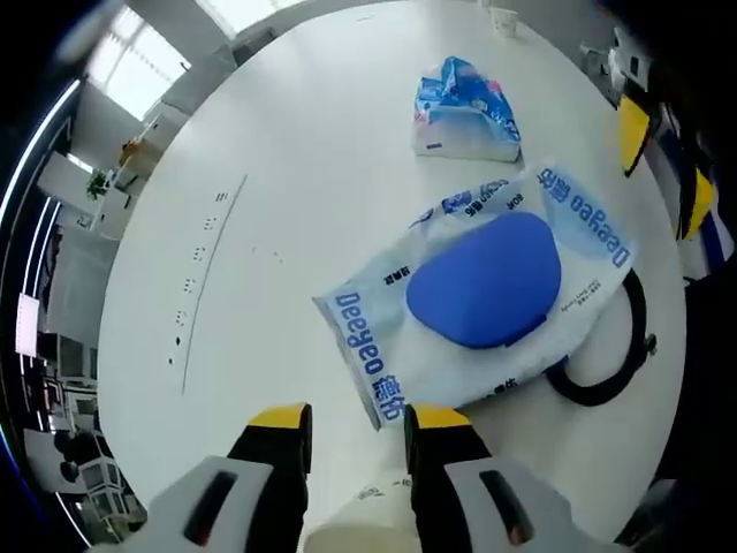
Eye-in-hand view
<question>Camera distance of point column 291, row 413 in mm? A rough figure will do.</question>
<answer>91 millimeters</answer>
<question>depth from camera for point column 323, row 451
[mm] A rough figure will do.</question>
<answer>159 millimeters</answer>
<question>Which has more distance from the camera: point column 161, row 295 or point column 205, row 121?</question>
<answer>Point column 205, row 121</answer>
